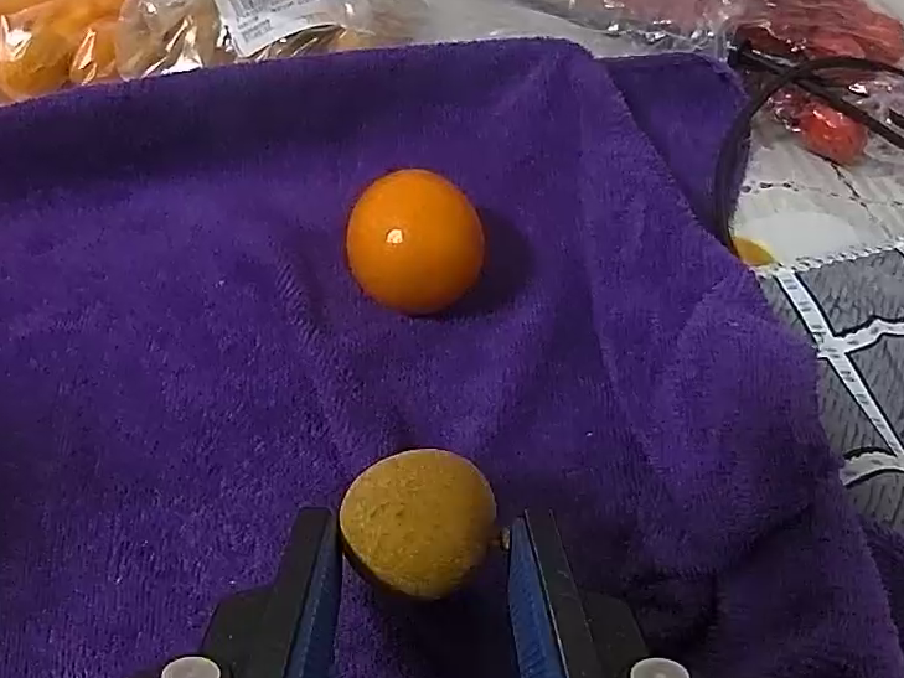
comparing the small orange at (413, 229) and the small yellow fruit at (420, 510), the one that's actually smaller is the small yellow fruit.
Horizontal centring requires the purple towel at (97, 347) to move toward the right.
the depth move for the small yellow fruit at (420, 510) to reach the purple towel at (97, 347), relative to the camera, is farther
The side of the image the small yellow fruit at (420, 510) must move toward to reach the purple towel at (97, 347) is the left.
The side of the image the purple towel at (97, 347) must move toward to reach the small orange at (413, 229) is the right.
The vertical direction in the picture that takes the small yellow fruit at (420, 510) to the purple towel at (97, 347) is up.
Pushing the small yellow fruit at (420, 510) to the small orange at (413, 229) moves it, in depth from the camera, farther
